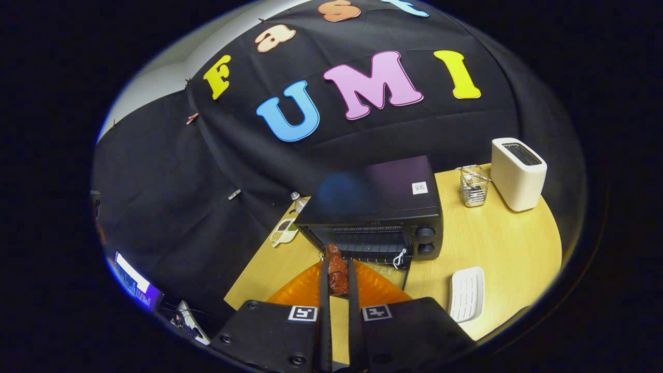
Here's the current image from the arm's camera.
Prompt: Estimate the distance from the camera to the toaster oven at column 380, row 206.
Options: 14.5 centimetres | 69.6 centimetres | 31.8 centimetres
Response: 31.8 centimetres

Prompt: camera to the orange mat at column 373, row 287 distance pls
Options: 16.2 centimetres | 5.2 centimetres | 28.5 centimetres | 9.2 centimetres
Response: 9.2 centimetres

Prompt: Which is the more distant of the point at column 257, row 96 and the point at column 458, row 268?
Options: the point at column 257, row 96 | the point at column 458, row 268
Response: the point at column 257, row 96

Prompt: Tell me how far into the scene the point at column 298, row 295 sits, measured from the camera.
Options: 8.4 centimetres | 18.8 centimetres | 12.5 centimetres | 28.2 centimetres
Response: 8.4 centimetres

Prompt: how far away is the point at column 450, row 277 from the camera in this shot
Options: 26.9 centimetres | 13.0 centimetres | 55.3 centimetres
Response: 26.9 centimetres

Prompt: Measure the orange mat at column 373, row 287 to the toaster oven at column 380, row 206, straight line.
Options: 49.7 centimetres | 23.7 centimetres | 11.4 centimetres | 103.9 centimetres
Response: 23.7 centimetres

